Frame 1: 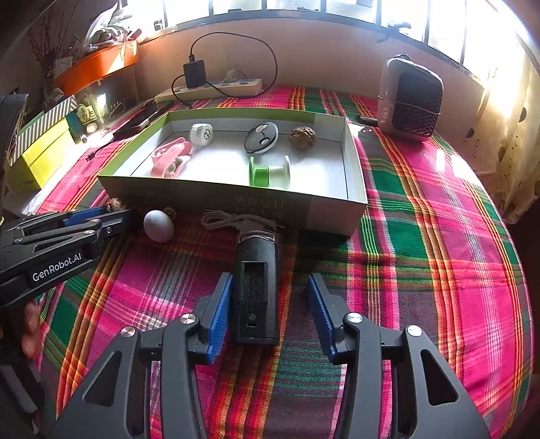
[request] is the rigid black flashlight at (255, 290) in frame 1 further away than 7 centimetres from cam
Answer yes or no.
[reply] Yes.
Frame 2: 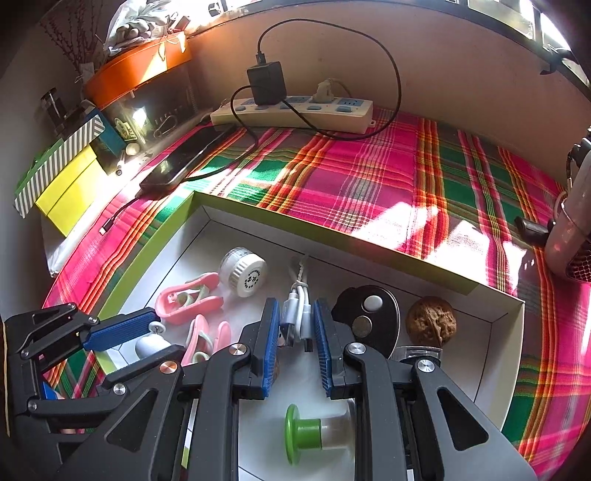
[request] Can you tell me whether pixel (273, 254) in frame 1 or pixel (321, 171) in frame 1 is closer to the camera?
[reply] Pixel (273, 254) in frame 1.
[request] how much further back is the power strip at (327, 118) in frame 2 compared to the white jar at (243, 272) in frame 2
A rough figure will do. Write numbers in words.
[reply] Twelve centimetres.
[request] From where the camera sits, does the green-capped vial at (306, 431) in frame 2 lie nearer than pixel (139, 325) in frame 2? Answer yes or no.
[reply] Yes.
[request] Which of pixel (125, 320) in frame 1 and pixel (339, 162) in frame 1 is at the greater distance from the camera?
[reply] Pixel (339, 162) in frame 1.
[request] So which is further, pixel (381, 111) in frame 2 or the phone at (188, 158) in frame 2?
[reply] Pixel (381, 111) in frame 2.
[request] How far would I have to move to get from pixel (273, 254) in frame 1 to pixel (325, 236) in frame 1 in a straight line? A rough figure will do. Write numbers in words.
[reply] Five centimetres.
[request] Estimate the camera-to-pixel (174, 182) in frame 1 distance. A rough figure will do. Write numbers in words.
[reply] Fourteen centimetres.
